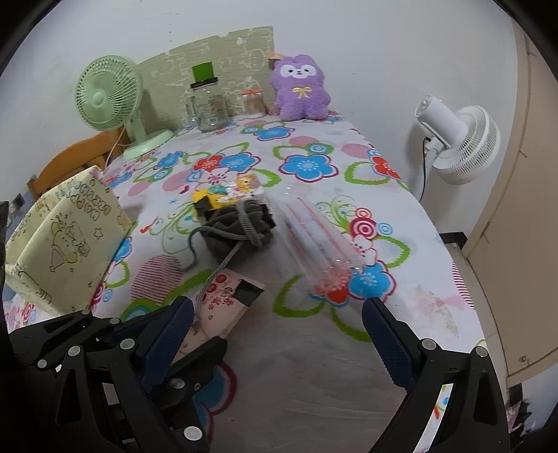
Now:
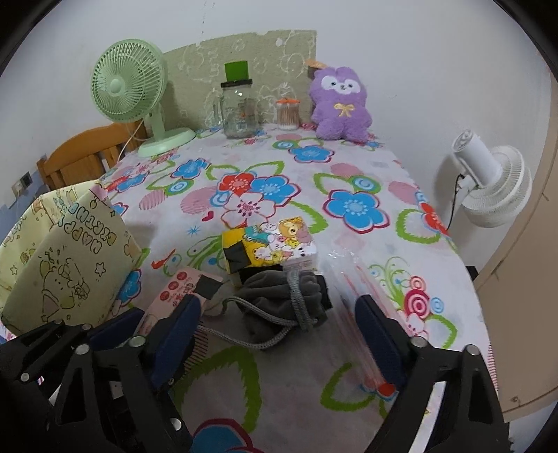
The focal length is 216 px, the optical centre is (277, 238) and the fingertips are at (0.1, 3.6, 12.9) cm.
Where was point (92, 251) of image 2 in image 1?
[92, 218]
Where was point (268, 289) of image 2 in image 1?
[222, 216]
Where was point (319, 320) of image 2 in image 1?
[266, 235]
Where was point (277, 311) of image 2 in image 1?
[229, 227]
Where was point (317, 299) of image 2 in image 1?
[258, 215]
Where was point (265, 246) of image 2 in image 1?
[225, 195]
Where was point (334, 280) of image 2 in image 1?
[280, 212]
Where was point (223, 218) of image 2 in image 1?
[196, 189]
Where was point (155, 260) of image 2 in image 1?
[142, 227]
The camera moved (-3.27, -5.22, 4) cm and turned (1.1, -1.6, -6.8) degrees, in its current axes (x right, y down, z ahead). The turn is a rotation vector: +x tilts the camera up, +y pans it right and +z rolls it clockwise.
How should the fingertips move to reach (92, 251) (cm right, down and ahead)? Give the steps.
In image 1: (92, 218)
Lens distortion: too large to triangulate
Estimated depth ~ 13.2 cm
Right of the camera ~ -15.7 cm
Down from the camera ~ 1.1 cm
From the fingertips = (right, down, depth) - fingertips = (-15.7, 1.1, 13.2) - (0.1, 3.6, 12.9) = (-15.8, -2.5, 0.3) cm
Is that point where the fingertips would close? no
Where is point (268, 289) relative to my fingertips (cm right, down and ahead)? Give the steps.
In image 1: (222, 216)
Lens distortion: small
Corrected for the turn = (222, 216) rotated by (-1.1, 1.6, 6.8) degrees = (231, 214)
Shift in y = 214 - 289 = -75 px
Pixels from centre = 214 - 238 = -24 px
Depth = (focal length * move down - pixels from centre * move ahead) / shift = (216 * (-5.22) - (-24) * 4) / (-75) = (-1127.52 - (-96)) / (-75) = -1031.52 / (-75) = 13.8 cm
Right of the camera = (x - centre x) * depth / focal length = (268 - 277) * 13.8 / 216 = -0.6 cm
Down from the camera = (y - centre y) * depth / focal length = (289 - 238) * 13.8 / 216 = 3.3 cm
From the fingertips = (right, down, depth) - fingertips = (-0.6, 3.3, 13.8) - (0.1, 3.6, 12.9) = (-0.7, -0.3, 0.9) cm
Is that point where the fingertips would close? maybe
